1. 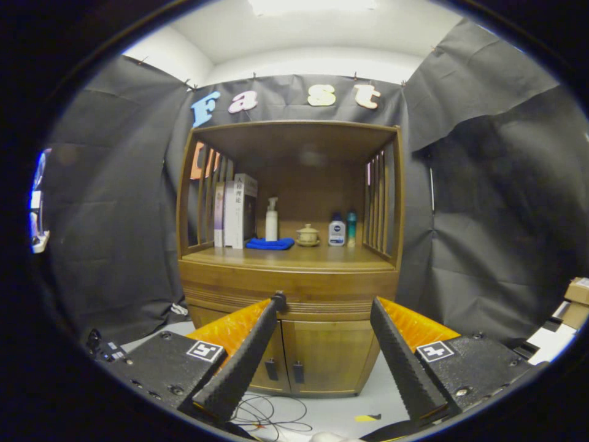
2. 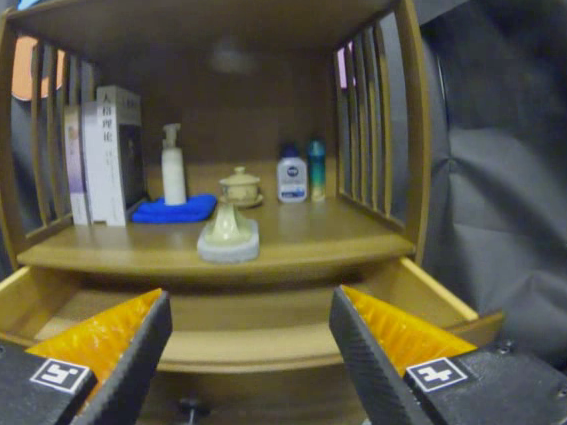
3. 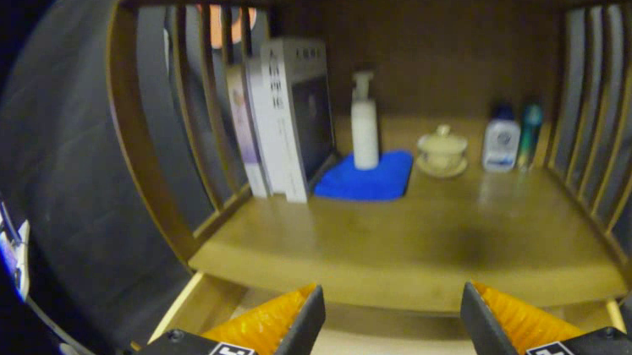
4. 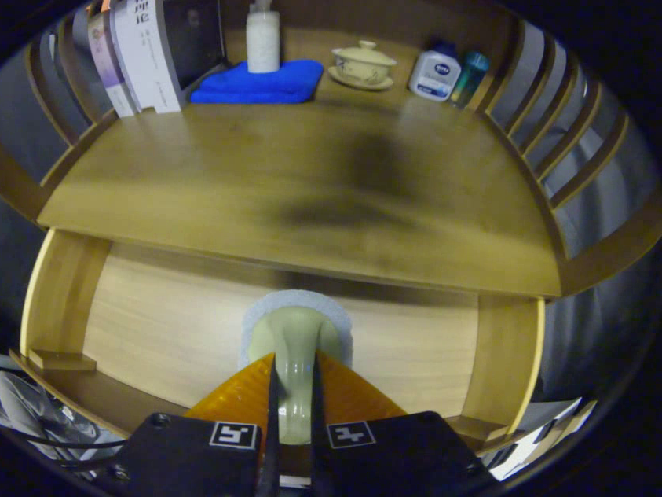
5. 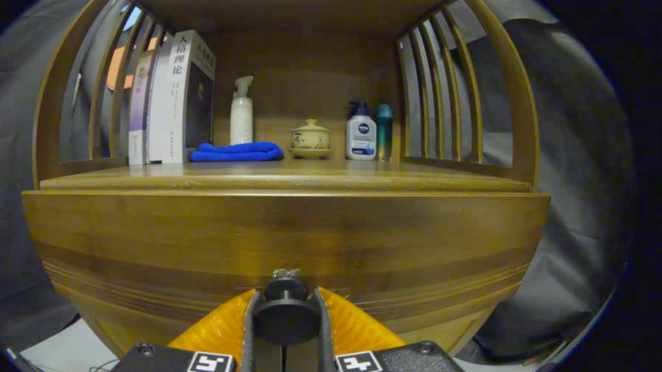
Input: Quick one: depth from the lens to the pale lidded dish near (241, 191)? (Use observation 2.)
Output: 60.6 cm.
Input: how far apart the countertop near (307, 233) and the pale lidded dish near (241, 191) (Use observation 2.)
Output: 19.6 cm.
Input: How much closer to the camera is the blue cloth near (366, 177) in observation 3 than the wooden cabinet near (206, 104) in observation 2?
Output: 19.2 cm.
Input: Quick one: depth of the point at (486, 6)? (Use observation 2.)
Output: 59.4 cm.
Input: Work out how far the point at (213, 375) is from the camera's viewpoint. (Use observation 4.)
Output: 19.3 cm.
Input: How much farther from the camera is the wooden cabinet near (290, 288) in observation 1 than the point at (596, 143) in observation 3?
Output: 20.2 cm.
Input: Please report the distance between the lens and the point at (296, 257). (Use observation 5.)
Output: 13.7 cm.
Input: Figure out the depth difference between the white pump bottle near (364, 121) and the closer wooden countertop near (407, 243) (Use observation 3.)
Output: 15.2 cm.
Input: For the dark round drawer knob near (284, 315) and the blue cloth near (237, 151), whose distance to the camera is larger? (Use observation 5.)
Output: The blue cloth.
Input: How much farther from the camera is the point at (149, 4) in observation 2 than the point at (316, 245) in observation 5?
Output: 16.8 cm.
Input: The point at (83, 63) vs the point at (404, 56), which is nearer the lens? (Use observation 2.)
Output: The point at (404, 56).
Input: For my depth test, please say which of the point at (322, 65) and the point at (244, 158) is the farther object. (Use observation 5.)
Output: The point at (322, 65).
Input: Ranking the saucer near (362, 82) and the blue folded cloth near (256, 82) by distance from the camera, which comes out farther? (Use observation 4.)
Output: The saucer.
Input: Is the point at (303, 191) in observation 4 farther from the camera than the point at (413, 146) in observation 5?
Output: Nope.
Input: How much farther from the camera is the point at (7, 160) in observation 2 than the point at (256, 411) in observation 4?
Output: 22.1 cm.
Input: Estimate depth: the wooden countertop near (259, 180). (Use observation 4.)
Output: 17.1 cm.
